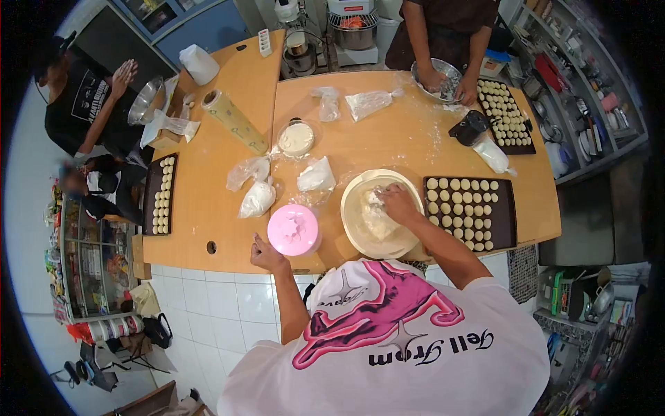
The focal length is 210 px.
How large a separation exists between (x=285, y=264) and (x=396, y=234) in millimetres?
324

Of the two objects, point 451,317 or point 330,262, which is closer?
point 451,317

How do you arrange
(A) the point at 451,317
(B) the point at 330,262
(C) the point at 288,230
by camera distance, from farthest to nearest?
(B) the point at 330,262 → (C) the point at 288,230 → (A) the point at 451,317

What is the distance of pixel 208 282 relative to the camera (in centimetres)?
135.8

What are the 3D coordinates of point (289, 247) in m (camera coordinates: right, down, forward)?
(-0.098, 0.086, 0.467)

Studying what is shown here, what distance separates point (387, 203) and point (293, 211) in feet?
0.779

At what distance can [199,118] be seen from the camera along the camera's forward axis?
77.2 centimetres

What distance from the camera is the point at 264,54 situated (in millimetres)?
767

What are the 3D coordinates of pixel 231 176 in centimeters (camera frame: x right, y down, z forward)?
(-33.8, -11.0, 65.0)

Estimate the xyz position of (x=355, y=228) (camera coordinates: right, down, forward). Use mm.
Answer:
(65, 54, 614)

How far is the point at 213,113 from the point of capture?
16.34 inches

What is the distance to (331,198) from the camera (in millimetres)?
637

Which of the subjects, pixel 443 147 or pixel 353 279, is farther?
pixel 443 147

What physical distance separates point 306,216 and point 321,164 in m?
0.184

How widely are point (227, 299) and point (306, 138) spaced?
131.9 centimetres

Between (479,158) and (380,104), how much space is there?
0.395 m

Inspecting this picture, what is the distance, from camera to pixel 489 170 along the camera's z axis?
57.9 cm

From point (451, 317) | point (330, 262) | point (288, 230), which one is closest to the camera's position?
point (451, 317)

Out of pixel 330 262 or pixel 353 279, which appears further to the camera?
pixel 330 262

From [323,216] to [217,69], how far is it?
0.908m

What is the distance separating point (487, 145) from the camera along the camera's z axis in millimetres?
574

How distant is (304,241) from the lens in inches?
18.46

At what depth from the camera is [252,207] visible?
605 mm
